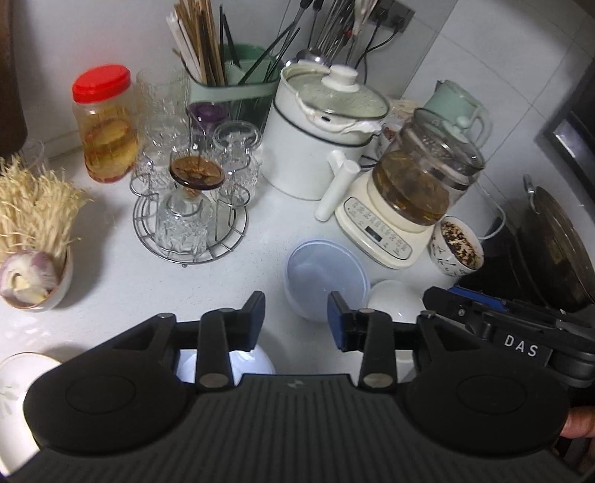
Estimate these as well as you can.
1. Okay, point (438, 210) versus point (135, 324): which one's closer to the camera?
Point (135, 324)
2. Give the depth of point (152, 168) relative to the camera.
~299 millimeters
3. What's the 3D distance point (135, 324) to point (407, 171)?
~430 millimeters
4. Point (108, 223) — depth?
~331 millimeters
5. Checking: how far is point (407, 171) from my camera right now?
~397 millimeters
6. What's the distance from my viewpoint to point (141, 197)?
~371 millimeters
7. What depth does the camera see point (418, 233) at?
~471 millimeters
